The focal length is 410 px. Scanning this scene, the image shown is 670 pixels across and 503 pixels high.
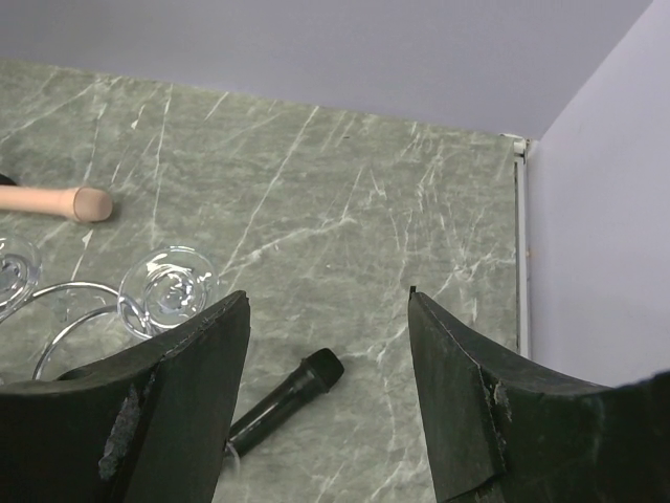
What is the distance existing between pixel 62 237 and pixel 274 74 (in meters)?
0.38

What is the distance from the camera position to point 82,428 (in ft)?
0.18

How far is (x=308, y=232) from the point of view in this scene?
58.8 cm

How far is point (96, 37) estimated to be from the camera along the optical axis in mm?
612

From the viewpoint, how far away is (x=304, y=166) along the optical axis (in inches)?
24.69

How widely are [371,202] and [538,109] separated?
0.29m

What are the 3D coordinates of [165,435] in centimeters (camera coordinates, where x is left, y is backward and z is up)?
(3.5, -8.0, -3.7)

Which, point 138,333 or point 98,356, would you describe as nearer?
point 138,333

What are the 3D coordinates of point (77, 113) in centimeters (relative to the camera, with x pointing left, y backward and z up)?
(41.4, -63.8, 21.2)

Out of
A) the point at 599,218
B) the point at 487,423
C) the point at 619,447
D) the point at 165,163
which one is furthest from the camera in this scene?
the point at 165,163

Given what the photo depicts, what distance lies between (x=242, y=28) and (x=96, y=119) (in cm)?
27.5

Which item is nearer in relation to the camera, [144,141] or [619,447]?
[619,447]

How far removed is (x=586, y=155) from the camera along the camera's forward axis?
1.726 ft

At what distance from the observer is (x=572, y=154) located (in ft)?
1.84

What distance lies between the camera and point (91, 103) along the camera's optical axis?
2.120 ft

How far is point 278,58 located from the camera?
1.967 feet

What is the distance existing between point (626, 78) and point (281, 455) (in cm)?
59.3
